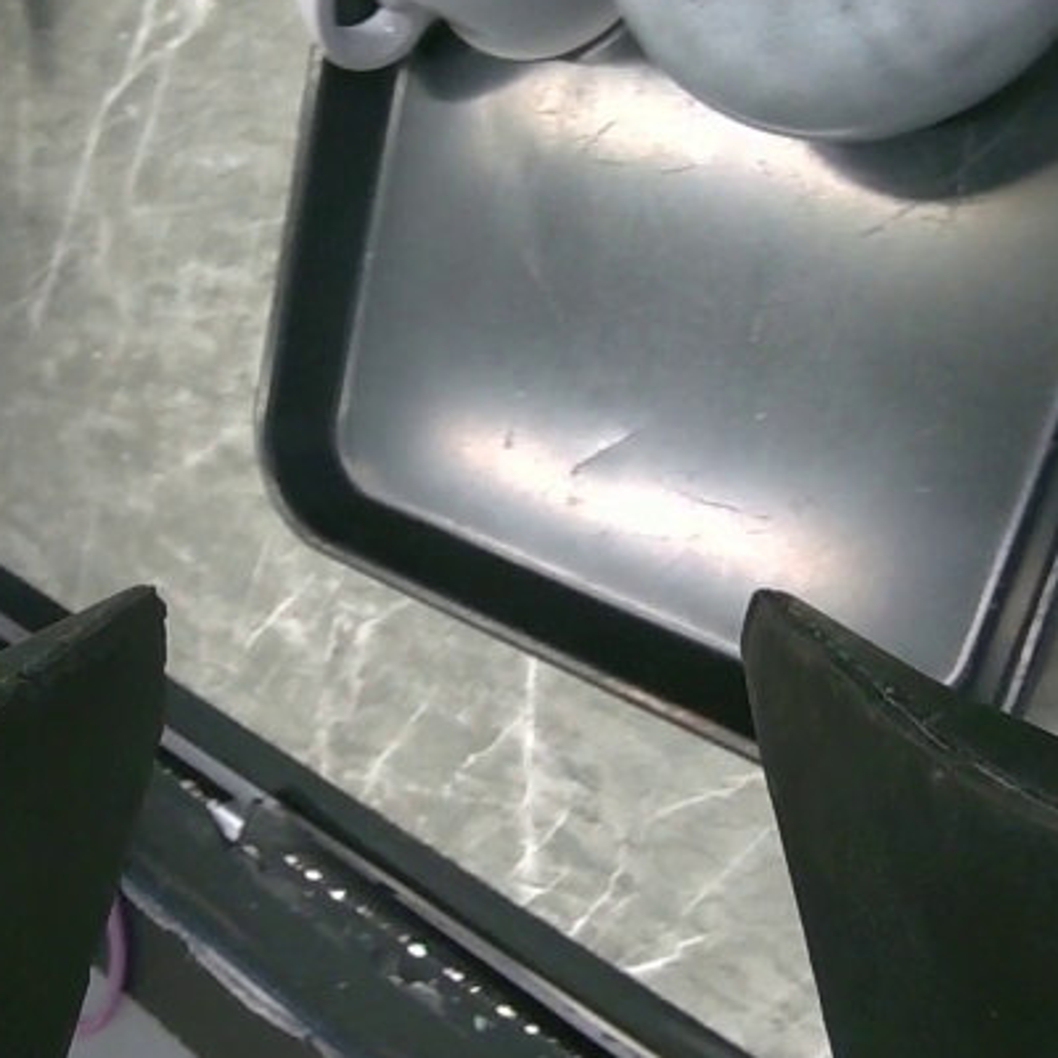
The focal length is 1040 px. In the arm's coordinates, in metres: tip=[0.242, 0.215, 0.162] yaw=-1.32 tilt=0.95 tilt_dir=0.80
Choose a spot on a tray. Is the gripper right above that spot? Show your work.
Tray: at (625, 361)
Spot straight below the gripper: (814, 509)
Gap right in the image ≈ -0.054 m
Gap up in the image ≈ 0.039 m
Image right, in the arm's axes = (cos(yaw), sin(yaw)) = (cos(-1.32), sin(-1.32)) = (0.248, -0.969)
Image up, in the arm's axes = (-sin(yaw), cos(yaw)) = (0.969, 0.248)
Move = gap right * image right + gap up * image up = -0.054 * (0.248, -0.969) + 0.039 * (0.969, 0.248) = (0.024, 0.062) m
Goal = tip + move = (0.242, 0.215) + (0.024, 0.062) = (0.266, 0.277) m
Length of the move = sqrt(0.024^2 + 0.062^2) = 0.066 m
Lined up (within 0.02 m)? 0.066 >= 0.02, so no
